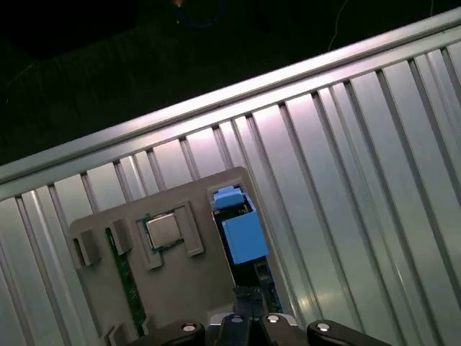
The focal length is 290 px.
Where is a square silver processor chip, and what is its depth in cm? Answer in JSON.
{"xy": [163, 230], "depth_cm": 30.4}
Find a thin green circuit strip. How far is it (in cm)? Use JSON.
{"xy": [132, 295], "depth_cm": 29.6}
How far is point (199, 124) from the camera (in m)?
0.32
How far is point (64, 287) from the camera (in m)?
0.32
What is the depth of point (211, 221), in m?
0.32
